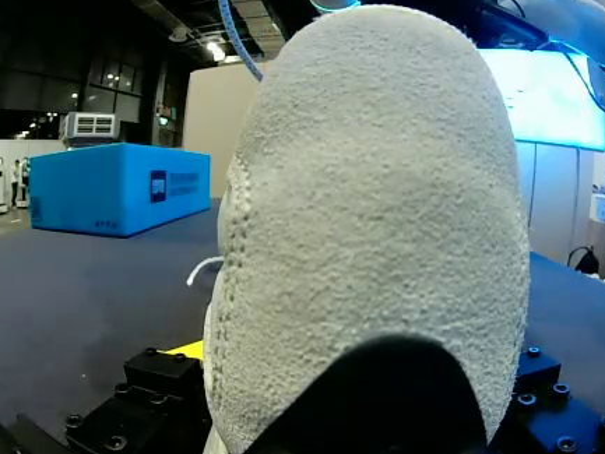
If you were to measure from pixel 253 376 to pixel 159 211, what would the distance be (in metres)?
0.520

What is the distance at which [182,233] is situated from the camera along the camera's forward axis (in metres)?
0.444

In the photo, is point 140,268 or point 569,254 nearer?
point 140,268

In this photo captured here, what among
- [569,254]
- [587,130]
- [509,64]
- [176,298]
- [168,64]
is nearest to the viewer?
[176,298]

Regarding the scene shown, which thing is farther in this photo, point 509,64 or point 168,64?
point 168,64

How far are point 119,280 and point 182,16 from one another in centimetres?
633.2

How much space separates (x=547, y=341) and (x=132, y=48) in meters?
7.037

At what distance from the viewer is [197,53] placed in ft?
18.509

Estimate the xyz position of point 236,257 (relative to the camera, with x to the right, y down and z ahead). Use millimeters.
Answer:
(-11, 5, 50)

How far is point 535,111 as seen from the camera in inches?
51.61

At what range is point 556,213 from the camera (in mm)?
1852

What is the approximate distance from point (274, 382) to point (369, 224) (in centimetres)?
3.0

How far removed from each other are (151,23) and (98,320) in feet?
22.135

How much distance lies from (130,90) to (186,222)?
6.315 m

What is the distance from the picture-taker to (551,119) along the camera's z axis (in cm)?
124.3

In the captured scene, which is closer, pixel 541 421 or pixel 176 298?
pixel 541 421

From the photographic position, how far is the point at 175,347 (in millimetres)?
152

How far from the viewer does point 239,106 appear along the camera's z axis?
2436 millimetres

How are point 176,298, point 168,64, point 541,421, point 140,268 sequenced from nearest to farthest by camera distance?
1. point 541,421
2. point 176,298
3. point 140,268
4. point 168,64

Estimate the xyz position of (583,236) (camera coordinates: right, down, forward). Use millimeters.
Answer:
(2609, 102, 1835)

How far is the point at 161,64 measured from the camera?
5328 mm

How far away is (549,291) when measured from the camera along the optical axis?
21.7 centimetres

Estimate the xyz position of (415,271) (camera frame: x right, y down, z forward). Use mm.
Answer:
(17, 7, 42)
